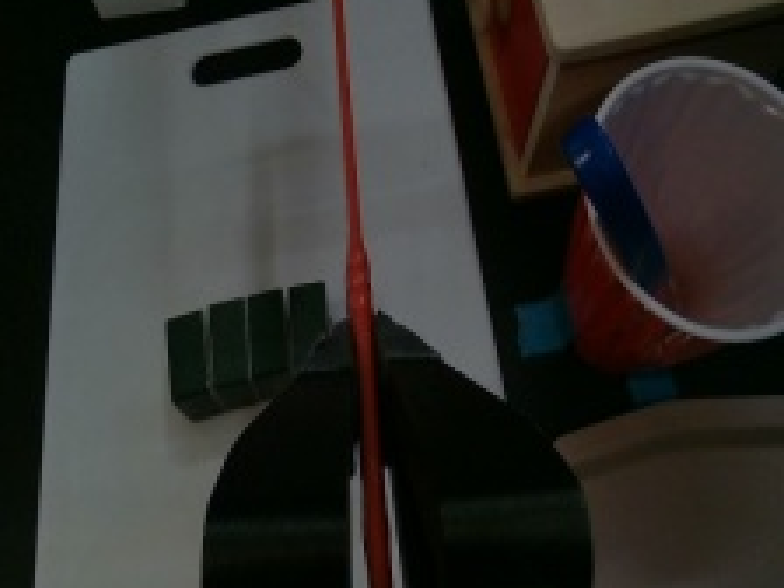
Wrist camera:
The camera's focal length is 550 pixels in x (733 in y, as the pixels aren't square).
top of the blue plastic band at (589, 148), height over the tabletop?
15.3 cm
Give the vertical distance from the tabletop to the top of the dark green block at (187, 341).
3.6 cm
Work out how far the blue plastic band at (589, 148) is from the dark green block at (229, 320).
19.2 cm
